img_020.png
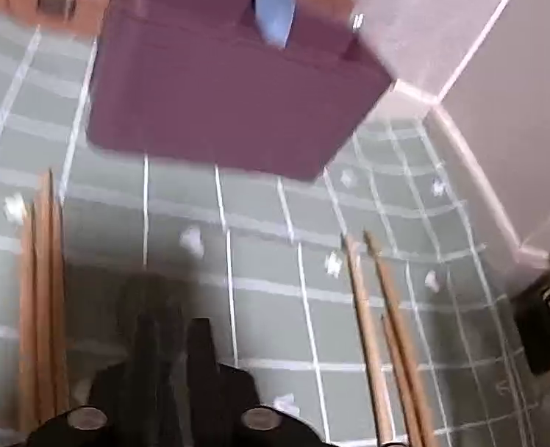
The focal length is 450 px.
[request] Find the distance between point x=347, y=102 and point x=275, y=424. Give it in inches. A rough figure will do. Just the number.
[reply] 10
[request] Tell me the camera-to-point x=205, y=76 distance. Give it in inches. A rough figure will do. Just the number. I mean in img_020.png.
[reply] 10
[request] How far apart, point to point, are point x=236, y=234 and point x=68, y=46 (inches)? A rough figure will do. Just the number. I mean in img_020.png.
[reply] 8
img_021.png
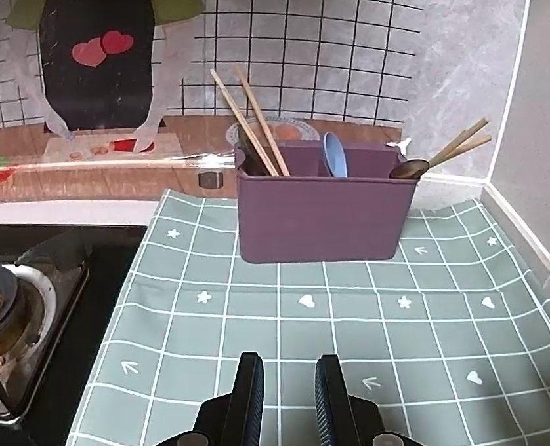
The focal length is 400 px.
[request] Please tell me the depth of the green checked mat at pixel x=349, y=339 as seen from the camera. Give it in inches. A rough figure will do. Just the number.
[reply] 14
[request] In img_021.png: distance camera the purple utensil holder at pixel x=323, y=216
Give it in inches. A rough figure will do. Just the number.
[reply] 16
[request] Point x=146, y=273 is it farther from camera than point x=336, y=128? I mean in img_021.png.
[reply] no
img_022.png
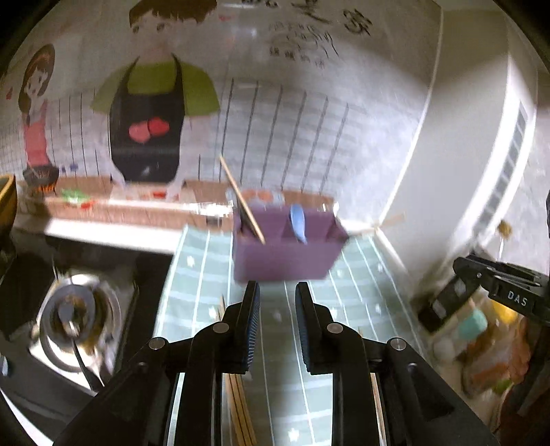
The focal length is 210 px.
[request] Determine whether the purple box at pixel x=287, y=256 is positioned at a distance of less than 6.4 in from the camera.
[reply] no
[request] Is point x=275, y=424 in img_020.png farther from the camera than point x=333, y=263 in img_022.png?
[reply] no
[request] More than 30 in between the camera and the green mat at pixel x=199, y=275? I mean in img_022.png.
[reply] no
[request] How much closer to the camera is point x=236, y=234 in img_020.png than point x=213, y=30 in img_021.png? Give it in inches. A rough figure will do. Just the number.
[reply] 6
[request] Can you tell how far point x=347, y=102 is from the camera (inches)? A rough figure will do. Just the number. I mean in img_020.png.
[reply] 11
